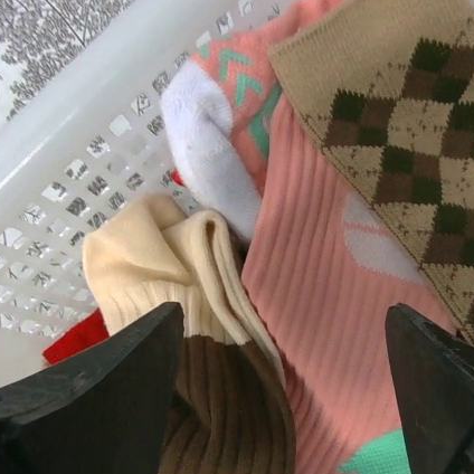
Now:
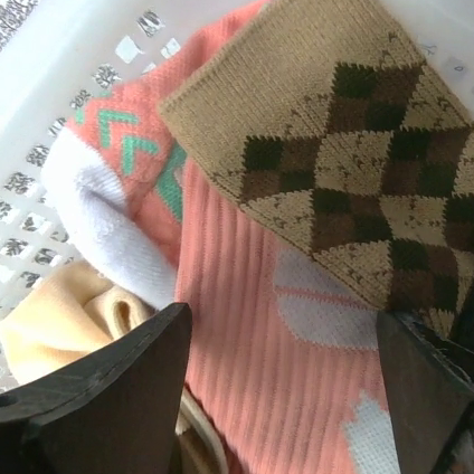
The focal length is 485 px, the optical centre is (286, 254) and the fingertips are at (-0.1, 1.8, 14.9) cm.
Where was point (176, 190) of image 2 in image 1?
[263, 132]
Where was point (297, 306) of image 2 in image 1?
[362, 239]
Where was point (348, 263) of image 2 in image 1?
[399, 218]
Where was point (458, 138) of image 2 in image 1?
out of view
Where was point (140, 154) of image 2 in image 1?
[249, 92]
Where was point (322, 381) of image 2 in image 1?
[378, 307]
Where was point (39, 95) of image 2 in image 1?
[172, 31]
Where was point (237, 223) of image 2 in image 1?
[317, 162]
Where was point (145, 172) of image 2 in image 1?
[250, 108]
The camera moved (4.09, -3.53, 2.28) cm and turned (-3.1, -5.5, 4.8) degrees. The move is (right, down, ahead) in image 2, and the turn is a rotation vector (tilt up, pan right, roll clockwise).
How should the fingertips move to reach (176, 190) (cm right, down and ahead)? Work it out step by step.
In image 1: (263, 132)
Lens distortion: small
Corrected for the turn = (263, 132) rotated by (3.1, 5.5, -4.8) degrees = (298, 104)
Shift in x = 298 - 176 = 122 px
Pixels from centre = 298 - 286 = 12 px
Depth = (focal length * move right - pixels from centre * move ahead) / shift = (485 * 4.09 - 12 * 2.28) / 122 = (1983.65 - 27.36) / 122 = 1956.29 / 122 = 16.0 cm
Right of the camera = (x - centre x) * depth / focal length = (176 - 286) * 16.0 / 485 = -3.6 cm
Down from the camera = (y - centre y) * depth / focal length = (190 - 254) * 16.0 / 485 = -2.1 cm
Offset = (right, down, depth) - fingertips = (-3.6, -2.1, 16.0) - (-0.1, 1.8, 14.9) = (-3.5, -3.9, 1.1) cm
Is that point where the fingertips would close? no
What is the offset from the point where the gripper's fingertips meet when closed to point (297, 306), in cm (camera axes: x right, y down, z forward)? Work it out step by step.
In image 1: (362, 239)
Lens distortion: small
Corrected for the turn = (362, 239) rotated by (3.1, 5.5, -4.8) degrees = (408, 204)
Shift in x = 408 - 297 = 111 px
Pixels from centre = 408 - 286 = 122 px
Depth = (focal length * move right - pixels from centre * move ahead) / shift = (485 * 4.09 - 122 * 2.28) / 111 = (1983.65 - 278.16) / 111 = 1705.49 / 111 = 15.4 cm
Right of the camera = (x - centre x) * depth / focal length = (297 - 286) * 15.4 / 485 = 0.3 cm
Down from the camera = (y - centre y) * depth / focal length = (306 - 254) * 15.4 / 485 = 1.7 cm
Offset = (right, down, depth) - fingertips = (0.3, 1.7, 15.4) - (-0.1, 1.8, 14.9) = (0.4, -0.1, 0.5) cm
Is that point where the fingertips would close? yes
